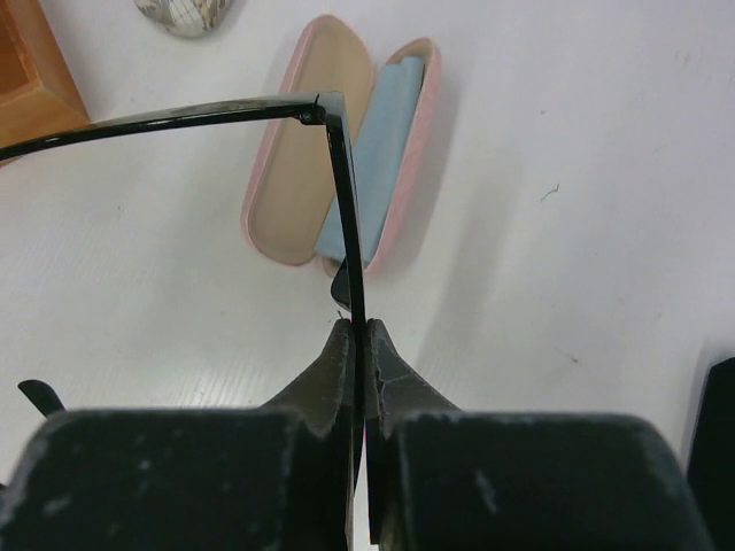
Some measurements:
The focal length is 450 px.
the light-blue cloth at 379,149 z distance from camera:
28.2 centimetres.
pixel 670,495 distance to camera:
3.1 centimetres.
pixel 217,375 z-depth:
28.9 centimetres.
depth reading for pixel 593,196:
30.0 centimetres.
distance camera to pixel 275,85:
31.8 centimetres.
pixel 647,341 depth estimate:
28.5 centimetres.
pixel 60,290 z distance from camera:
29.9 centimetres.
